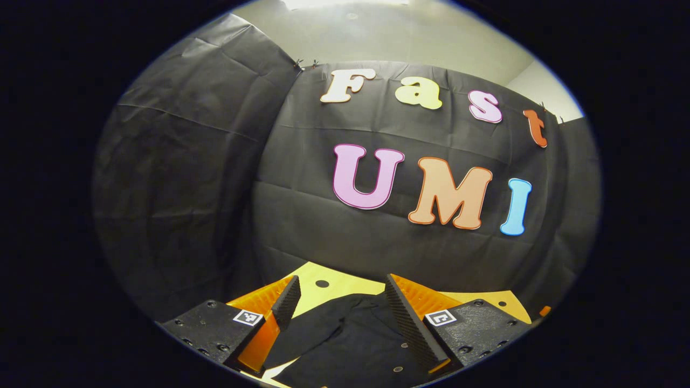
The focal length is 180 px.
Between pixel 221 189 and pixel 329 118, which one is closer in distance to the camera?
pixel 221 189

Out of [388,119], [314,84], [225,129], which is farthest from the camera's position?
[314,84]

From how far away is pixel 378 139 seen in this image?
2.286 ft

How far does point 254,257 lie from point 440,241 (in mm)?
980

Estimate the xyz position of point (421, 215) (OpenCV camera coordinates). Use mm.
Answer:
(311, 91, 637)

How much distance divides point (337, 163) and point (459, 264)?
2.543 ft

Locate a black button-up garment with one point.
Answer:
(345, 340)

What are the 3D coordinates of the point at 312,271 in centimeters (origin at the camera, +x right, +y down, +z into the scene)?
(-13.5, 35.4, 63.6)

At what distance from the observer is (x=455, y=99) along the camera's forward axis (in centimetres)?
57.1

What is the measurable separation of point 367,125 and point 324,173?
1.059 feet

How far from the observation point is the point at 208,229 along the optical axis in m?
0.535

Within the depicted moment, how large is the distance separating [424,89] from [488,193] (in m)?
0.631

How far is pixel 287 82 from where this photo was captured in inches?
31.49

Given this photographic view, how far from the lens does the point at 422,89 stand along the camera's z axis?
61.4 cm

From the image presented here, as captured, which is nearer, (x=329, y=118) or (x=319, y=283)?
(x=319, y=283)

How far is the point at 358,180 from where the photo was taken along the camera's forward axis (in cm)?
72.7

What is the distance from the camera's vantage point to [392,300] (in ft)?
0.362

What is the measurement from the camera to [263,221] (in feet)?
2.684

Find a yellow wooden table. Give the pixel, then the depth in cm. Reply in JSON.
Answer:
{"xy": [318, 293], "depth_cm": 49.1}
